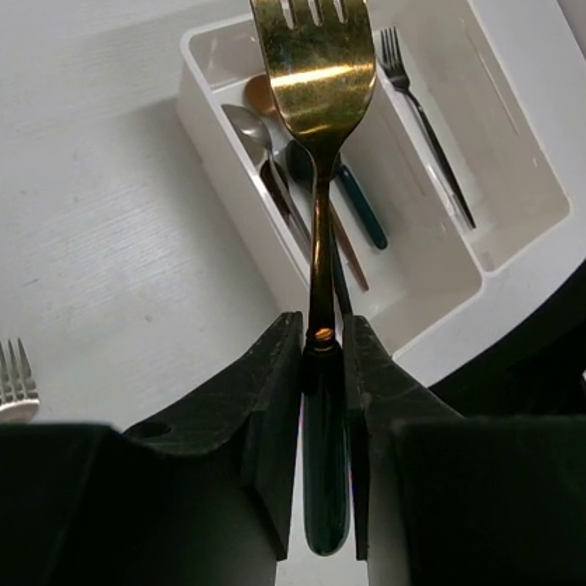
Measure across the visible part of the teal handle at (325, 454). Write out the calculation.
Real size ~ 4.6 cm
Edge pixels: (322, 355), (328, 554)
Size in pixels = sqrt((328 - 322)**2 + (554 - 355)**2) = 199 px
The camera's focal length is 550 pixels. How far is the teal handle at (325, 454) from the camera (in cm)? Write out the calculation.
Distance = focal length * real size / size in pixels = 550 * 4.6 / 199 = 12.7 cm
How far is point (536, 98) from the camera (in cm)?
65.6
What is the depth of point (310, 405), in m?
0.13
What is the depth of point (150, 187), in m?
0.42
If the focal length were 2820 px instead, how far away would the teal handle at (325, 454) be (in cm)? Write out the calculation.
Distance = focal length * real size / size in pixels = 2820 * 4.6 / 199 = 65.2 cm
